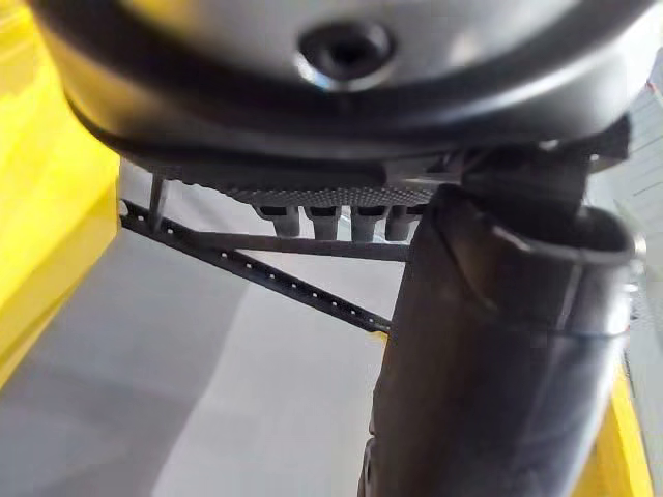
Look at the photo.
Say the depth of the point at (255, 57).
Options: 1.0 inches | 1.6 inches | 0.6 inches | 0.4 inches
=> 1.6 inches
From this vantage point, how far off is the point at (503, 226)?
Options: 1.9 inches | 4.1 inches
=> 1.9 inches
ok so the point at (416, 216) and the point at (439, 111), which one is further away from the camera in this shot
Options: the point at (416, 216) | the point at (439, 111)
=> the point at (416, 216)
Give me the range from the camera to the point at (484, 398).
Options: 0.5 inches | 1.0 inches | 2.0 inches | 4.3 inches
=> 2.0 inches
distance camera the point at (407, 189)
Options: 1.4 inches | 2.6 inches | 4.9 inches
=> 2.6 inches
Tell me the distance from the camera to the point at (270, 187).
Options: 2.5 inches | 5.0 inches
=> 2.5 inches
